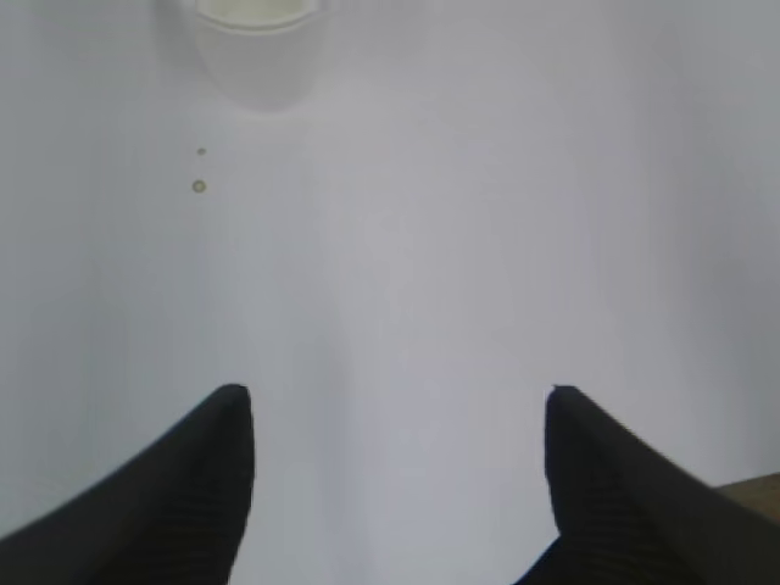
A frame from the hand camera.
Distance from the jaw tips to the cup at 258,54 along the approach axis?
About 19.6 cm.

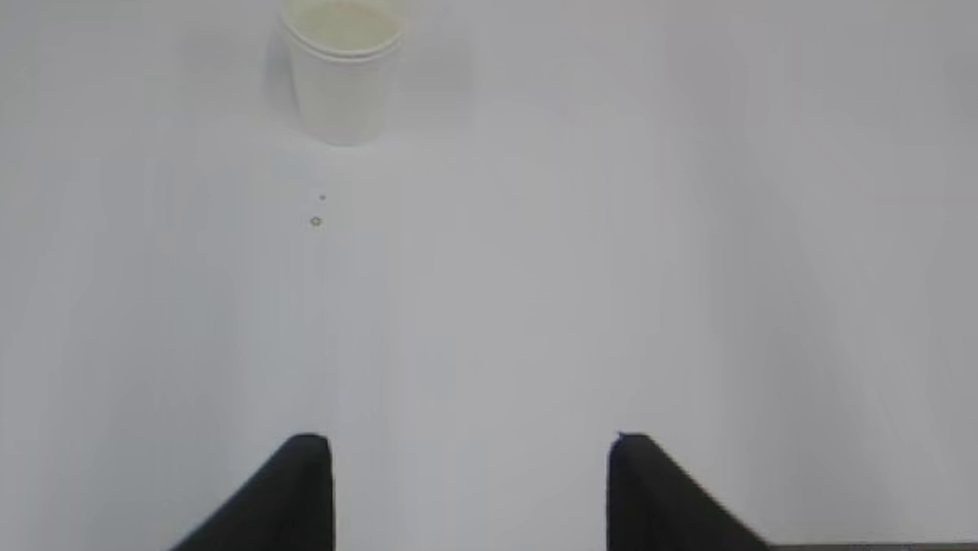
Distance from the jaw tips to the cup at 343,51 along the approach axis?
About 34.1 cm.

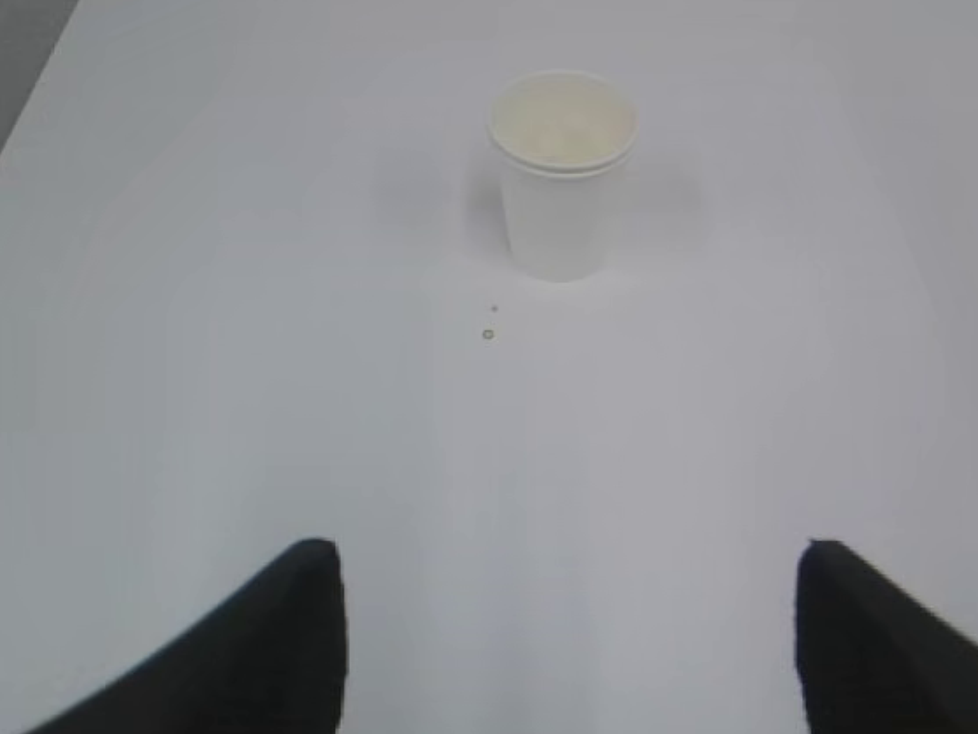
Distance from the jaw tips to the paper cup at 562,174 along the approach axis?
About 32.5 cm.

